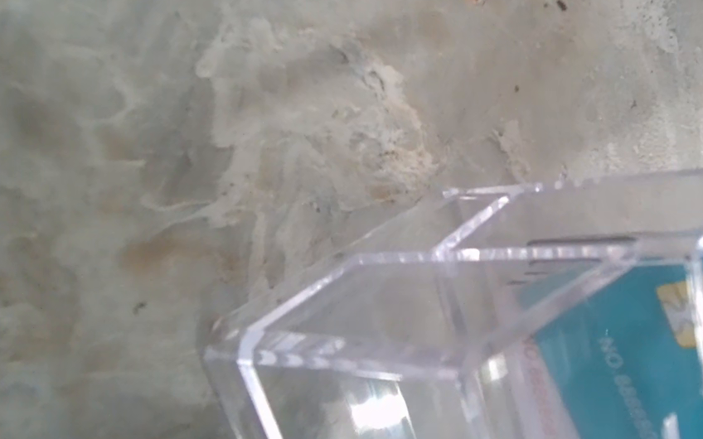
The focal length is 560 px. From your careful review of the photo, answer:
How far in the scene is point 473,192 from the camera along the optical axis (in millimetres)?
119

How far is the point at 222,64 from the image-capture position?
91 millimetres

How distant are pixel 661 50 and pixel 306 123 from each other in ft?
0.398

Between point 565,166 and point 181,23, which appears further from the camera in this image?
point 565,166

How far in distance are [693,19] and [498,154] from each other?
3.87 inches

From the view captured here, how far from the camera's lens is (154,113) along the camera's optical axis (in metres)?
0.087

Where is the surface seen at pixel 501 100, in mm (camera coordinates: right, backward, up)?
(35, -124, 26)

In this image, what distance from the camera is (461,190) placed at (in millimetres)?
119

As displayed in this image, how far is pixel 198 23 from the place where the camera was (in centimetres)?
8.9

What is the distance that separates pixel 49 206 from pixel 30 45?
0.020m

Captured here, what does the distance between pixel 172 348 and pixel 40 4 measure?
4.9 cm

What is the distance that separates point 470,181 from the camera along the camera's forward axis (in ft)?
0.395

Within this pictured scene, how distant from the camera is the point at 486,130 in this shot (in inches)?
4.81

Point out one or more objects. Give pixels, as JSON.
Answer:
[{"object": "clear plastic stand", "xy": [373, 316]}]

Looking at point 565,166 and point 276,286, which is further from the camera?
point 565,166

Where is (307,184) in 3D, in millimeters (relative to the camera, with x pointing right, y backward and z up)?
(-7, -100, 6)

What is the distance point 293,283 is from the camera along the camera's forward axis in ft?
0.327
